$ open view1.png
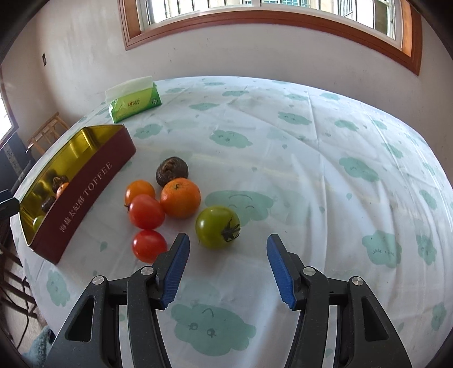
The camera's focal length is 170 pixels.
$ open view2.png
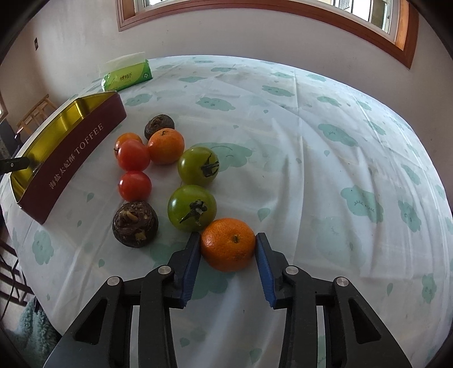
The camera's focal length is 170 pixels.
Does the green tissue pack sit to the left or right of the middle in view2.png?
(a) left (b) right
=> (a)
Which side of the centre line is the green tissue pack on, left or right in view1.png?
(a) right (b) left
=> (b)
